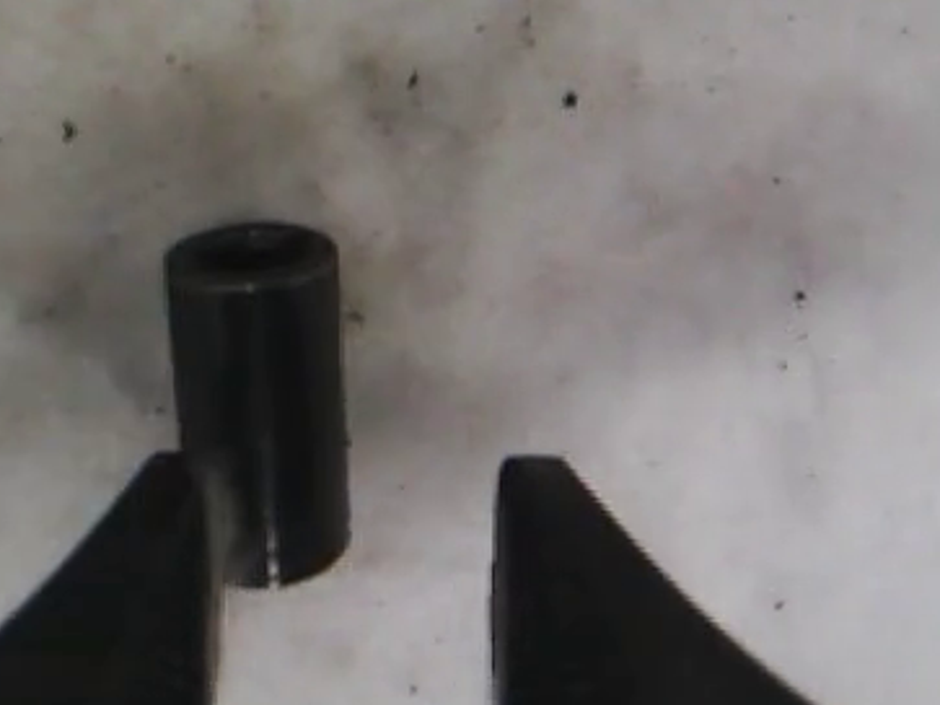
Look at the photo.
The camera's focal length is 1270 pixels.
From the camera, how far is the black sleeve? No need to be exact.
Around 5 in
